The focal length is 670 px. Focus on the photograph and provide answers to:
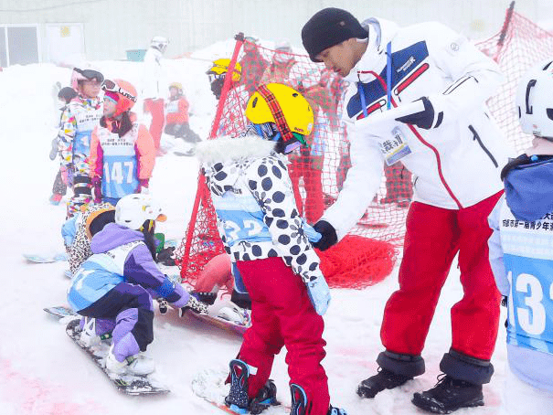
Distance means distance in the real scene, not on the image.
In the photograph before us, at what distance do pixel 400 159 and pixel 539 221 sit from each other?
3.86 feet

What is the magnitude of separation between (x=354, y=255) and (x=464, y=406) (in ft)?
8.15

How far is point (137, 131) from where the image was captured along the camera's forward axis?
615cm

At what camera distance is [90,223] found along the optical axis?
14.7 feet

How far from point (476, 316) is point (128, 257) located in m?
2.01

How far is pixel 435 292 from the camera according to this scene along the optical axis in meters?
3.81

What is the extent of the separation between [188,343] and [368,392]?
4.42 feet

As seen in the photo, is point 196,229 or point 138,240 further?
point 196,229

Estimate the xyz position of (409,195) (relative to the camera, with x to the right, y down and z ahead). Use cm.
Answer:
(154, -15, 816)

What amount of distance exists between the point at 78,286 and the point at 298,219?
63.0 inches

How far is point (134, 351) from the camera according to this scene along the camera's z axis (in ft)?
13.1

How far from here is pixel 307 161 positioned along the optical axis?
7.03 metres

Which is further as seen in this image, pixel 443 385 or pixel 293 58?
pixel 293 58

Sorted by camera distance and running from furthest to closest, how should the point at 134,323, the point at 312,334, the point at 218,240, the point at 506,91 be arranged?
the point at 506,91, the point at 218,240, the point at 134,323, the point at 312,334

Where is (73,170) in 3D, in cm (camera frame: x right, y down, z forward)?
(-202, -36, 646)

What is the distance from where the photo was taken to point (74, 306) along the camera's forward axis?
3.99 meters

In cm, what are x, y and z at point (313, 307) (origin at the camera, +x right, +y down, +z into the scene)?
(17, 47, 326)

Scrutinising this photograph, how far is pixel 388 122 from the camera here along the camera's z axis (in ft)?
10.7

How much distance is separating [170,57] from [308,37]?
15.9 m

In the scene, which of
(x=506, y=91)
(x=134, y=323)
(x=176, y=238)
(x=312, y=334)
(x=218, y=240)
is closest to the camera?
(x=312, y=334)

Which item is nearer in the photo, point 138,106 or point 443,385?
point 443,385

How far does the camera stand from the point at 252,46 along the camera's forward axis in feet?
19.4

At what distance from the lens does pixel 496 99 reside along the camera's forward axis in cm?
1018
